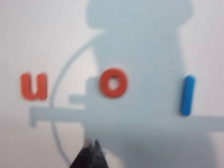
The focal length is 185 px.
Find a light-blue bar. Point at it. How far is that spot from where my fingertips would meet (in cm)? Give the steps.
Where the fingertips would meet: pixel (92, 144), depth ≈ 9.6 cm
Light-blue bar: pixel (187, 95), depth ≈ 15.2 cm
Ahead = object depth - fingertip depth = 15.2 - 9.6 = 5.6 cm
Right of the fingertips ≈ 7.3 cm
Down from the fingertips ≈ -1.8 cm
Distance = √(ahead² + right² + down²) = √(5.6² + 7.3² + (-1.8)²) = 9.4 cm
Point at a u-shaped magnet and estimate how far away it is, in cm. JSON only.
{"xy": [26, 87], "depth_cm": 16.6}
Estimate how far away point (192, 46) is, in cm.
15.2
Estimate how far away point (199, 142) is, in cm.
16.0
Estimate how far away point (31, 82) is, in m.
0.17
